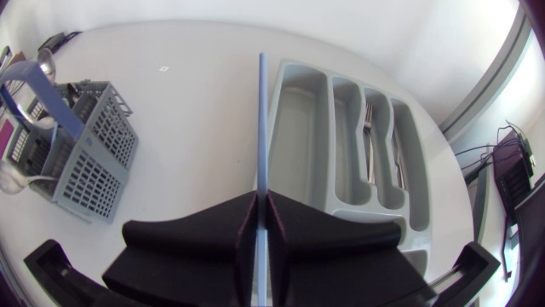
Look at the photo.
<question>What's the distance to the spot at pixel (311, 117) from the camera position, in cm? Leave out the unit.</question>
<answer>32.4</answer>
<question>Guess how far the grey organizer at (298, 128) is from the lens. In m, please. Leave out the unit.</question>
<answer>0.308</answer>
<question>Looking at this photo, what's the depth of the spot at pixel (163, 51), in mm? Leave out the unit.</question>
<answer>392</answer>
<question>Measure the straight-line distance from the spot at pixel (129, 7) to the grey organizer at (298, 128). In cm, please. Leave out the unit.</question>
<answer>74.8</answer>
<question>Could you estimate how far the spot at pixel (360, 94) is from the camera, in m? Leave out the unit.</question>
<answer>0.301</answer>
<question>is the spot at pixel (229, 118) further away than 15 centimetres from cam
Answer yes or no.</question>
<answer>yes</answer>
